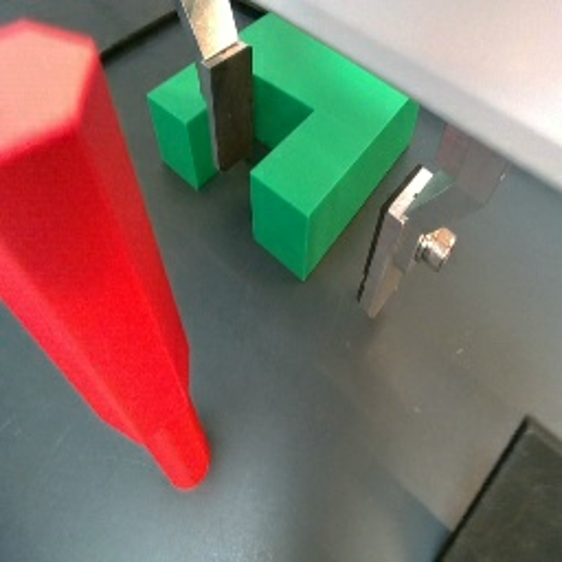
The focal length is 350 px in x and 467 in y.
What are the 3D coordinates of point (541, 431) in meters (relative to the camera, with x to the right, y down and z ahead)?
(0.065, 0.027, 0.083)

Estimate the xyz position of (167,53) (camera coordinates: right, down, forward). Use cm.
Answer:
(-7.7, -12.5, 24.7)

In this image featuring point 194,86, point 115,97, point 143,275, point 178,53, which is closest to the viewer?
point 143,275

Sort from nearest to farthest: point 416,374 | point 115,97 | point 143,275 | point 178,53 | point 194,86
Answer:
point 143,275
point 416,374
point 194,86
point 115,97
point 178,53

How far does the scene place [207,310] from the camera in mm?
144

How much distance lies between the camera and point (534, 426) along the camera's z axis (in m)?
0.083

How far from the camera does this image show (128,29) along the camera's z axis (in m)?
0.244

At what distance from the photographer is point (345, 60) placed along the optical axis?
18.1 centimetres

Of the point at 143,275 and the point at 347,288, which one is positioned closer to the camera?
the point at 143,275

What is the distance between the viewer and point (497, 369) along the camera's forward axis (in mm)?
131

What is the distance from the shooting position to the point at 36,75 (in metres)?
0.039

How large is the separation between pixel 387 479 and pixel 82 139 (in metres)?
0.113

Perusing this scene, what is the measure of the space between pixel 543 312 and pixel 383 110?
0.312ft

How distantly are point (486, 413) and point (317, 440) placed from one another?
0.062 metres

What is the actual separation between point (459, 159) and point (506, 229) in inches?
4.02

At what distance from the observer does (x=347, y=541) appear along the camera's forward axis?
10.5 cm

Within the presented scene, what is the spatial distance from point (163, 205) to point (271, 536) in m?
0.124

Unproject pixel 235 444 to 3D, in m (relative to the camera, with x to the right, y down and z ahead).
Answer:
(-0.013, 0.042, 0.118)

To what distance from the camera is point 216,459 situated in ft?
0.381

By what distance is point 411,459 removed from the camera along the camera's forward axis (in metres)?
0.116

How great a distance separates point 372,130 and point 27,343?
0.159m

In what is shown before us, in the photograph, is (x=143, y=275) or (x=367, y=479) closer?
(x=143, y=275)

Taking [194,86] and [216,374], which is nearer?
[216,374]
